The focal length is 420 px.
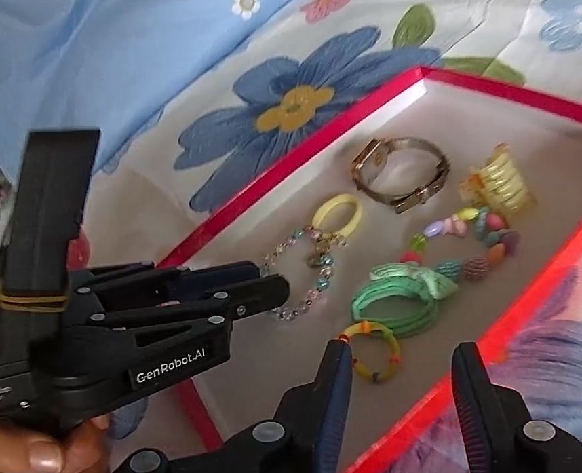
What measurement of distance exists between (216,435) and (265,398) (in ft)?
0.116

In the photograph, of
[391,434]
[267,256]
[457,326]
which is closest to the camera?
[391,434]

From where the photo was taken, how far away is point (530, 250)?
0.621ft

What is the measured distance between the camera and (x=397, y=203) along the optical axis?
10.11 inches

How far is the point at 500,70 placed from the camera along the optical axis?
31.5cm

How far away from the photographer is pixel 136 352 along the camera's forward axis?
15.0 cm

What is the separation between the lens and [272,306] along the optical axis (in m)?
0.231

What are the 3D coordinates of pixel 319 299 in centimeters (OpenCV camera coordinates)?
(1.6, 3.6, 24.0)

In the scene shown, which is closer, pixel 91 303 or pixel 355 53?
pixel 91 303

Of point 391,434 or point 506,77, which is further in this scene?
point 506,77

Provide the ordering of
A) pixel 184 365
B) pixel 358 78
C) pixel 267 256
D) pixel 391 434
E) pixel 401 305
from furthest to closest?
pixel 358 78, pixel 267 256, pixel 401 305, pixel 184 365, pixel 391 434

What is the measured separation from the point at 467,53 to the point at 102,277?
0.355 meters

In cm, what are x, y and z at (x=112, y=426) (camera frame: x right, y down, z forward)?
(-11.7, 11.2, 22.4)

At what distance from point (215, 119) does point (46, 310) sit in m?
0.377

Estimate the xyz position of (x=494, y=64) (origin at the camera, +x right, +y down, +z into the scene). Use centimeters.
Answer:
(17.6, -16.0, 32.2)

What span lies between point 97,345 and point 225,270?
0.109 meters

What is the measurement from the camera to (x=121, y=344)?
15.3 cm

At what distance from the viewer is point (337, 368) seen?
0.348 ft

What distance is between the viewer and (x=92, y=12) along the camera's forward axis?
621 mm

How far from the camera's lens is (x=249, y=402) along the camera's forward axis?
0.215m

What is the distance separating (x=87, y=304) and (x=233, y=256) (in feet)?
0.453

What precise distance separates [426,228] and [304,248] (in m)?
0.083

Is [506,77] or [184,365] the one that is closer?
[184,365]
